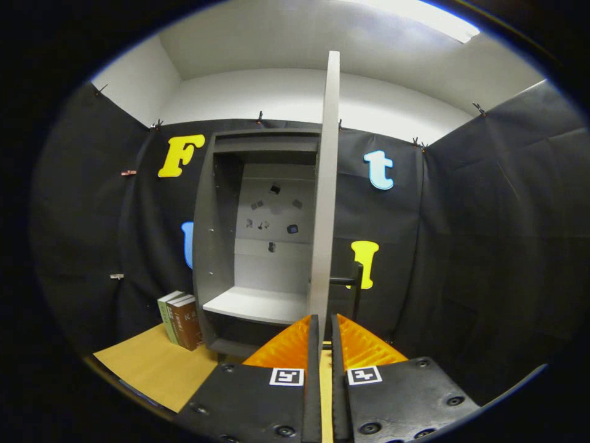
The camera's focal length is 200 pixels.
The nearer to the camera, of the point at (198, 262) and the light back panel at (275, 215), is the point at (198, 262).
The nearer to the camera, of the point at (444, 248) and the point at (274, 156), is the point at (274, 156).
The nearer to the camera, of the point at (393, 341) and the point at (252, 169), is the point at (252, 169).
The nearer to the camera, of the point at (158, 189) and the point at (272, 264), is the point at (272, 264).
